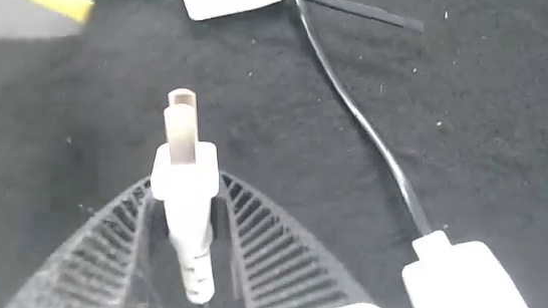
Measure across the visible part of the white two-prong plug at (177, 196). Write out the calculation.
Physical size ≈ 1.6 cm
Edge pixels: (154, 196), (215, 196)
Apparent size = 215 − 154 = 61 px
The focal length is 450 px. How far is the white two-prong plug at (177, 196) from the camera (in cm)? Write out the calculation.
Depth = focal length × physical size ÷ apparent size = 450 × 1.6 ÷ 61 = 11.8 cm
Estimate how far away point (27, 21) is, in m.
0.115
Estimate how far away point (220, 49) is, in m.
0.214
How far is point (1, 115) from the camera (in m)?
0.194
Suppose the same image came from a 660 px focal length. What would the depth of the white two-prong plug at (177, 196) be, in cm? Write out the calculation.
Depth = focal length × physical size ÷ apparent size = 660 × 1.6 ÷ 61 = 17.3 cm
